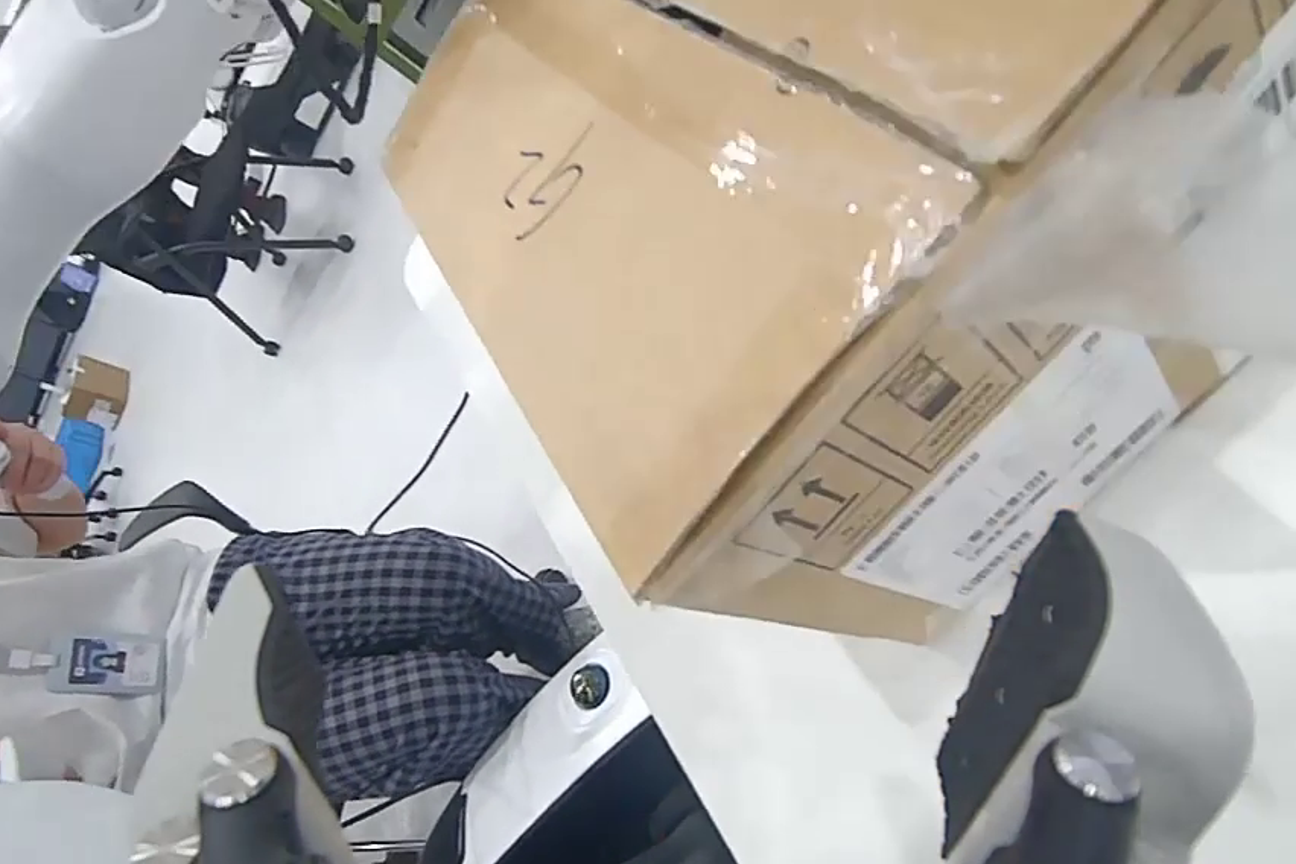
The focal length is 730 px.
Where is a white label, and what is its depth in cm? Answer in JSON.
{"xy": [1095, 405], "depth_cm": 20.7}
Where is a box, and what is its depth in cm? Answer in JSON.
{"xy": [711, 160], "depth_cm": 19.2}
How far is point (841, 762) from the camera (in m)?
0.306
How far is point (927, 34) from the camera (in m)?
0.151
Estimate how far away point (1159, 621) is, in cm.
8.0
